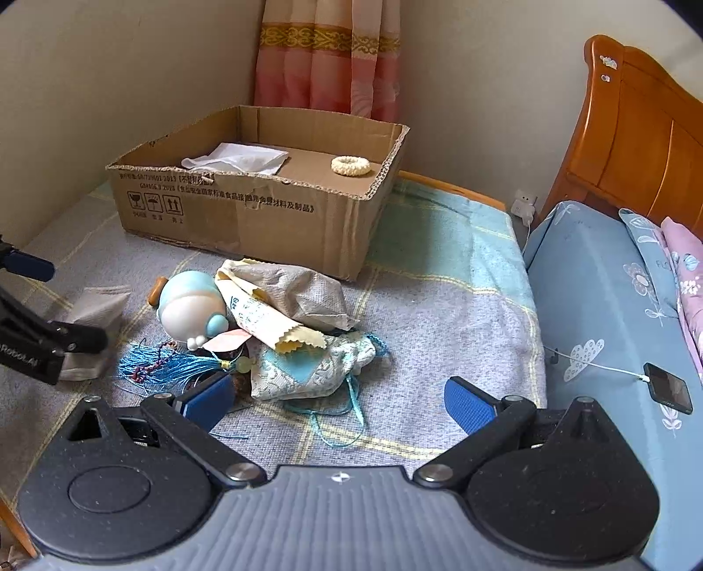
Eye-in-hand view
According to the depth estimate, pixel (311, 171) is 376 millimetres from the camera.
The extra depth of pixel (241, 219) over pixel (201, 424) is 142 millimetres.
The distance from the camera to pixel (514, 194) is 1066 millimetres.
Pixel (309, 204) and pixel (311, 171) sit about 186 millimetres from each other.
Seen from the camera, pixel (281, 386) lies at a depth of 171 millimetres.
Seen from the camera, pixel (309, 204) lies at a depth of 216 millimetres.
